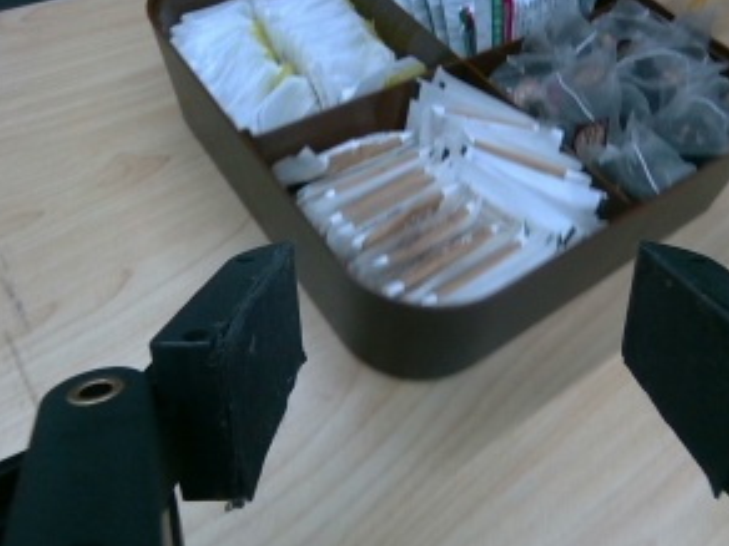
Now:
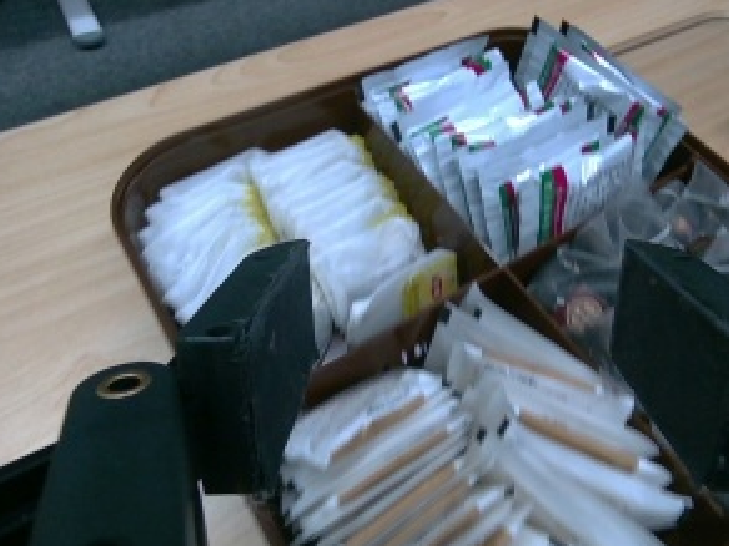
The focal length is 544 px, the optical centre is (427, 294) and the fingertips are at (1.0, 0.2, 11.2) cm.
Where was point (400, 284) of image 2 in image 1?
[380, 79]
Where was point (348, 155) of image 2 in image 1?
out of view
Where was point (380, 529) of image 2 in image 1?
[368, 205]
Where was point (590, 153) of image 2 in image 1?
out of view
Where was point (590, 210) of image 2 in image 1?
[534, 27]
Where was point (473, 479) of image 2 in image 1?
[439, 179]
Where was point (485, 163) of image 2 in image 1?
out of view
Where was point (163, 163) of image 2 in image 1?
out of view
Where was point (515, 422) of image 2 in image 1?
[471, 147]
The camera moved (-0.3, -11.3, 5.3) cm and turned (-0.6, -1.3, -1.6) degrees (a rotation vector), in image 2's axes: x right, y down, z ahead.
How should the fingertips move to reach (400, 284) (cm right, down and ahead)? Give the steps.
In image 1: (380, 79)
Lens distortion: small
Without the rotation = (380, 79) rotated by (0.6, 1.3, 1.6) degrees = (398, 72)
Shift in y = 72 - 284 = -212 px
Pixels from centre = 72 - 294 = -222 px
Depth = (focal length * move down - pixels from centre * move ahead) / shift = (544 * (-11.3) - (-222) * 5.3) / (-212) = (-6147.2 - (-1176.6)) / (-212) = -4970.6 / (-212) = 23.4 cm
Right of the camera = (x - centre x) * depth / focal length = (400 - 427) * 23.4 / 544 = -1.2 cm
Down from the camera = (y - centre y) * depth / focal length = (284 - 294) * 23.4 / 544 = -0.4 cm
From the fingertips = (right, down, depth) - fingertips = (-1.2, -0.4, 23.4) - (1.0, 0.2, 11.2) = (-2.2, -0.6, 12.2) cm
Between the fingers? no
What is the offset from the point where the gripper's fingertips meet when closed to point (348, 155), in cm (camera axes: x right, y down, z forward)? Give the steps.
In image 1: out of view, so can't triangulate
Depth ~ 27.0 cm
Right of the camera = (x - centre x) * depth / focal length = (348 - 427) * 27.0 / 544 = -3.9 cm
Down from the camera = (y - centre y) * depth / focal length = (155 - 294) * 27.0 / 544 = -6.9 cm
From the fingertips = (right, down, depth) - fingertips = (-3.9, -6.9, 27.0) - (1.0, 0.2, 11.2) = (-4.9, -7.1, 15.8) cm
Between the fingers? no
